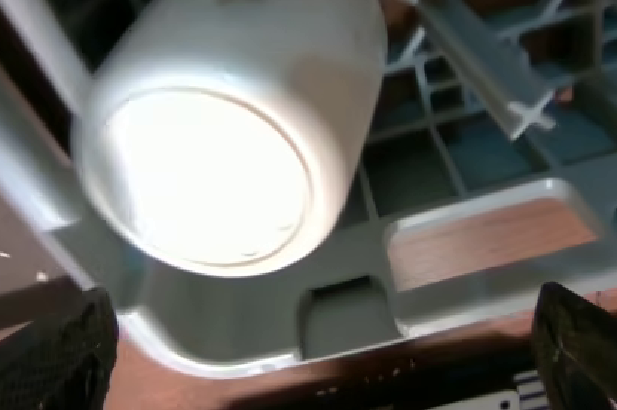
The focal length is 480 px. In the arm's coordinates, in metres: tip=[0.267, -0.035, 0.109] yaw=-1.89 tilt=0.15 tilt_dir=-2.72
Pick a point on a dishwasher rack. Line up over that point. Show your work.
Dishwasher rack: at (483, 244)
Spot straight below the gripper: (307, 270)
Error right in the picture ≈ 0.102 m
Error up in the picture ≈ -0.096 m (as if seen from straight overhead; perspective puts the point's pixel above the landing spot)
Picture right, in the arm's axes = (cos(yaw), sin(yaw)) = (cos(-1.89), sin(-1.89)) = (-0.314, -0.949)
Picture up, in the arm's axes = (-sin(yaw), cos(yaw)) = (0.949, -0.314)
Move = error right × picture right + error up × picture up = 0.102 × (-0.314, -0.949) + (-0.096) × (0.949, -0.314) = (-0.123, -0.067) m
Target = tip + move = (0.267, -0.035) + (-0.123, -0.067) = (0.144, -0.102) m
Distance to move = √((-0.123)² + (-0.067)²) = 0.140 m
Lined up already (within 0.02 m)? 0.140 ≥ 0.02, so no
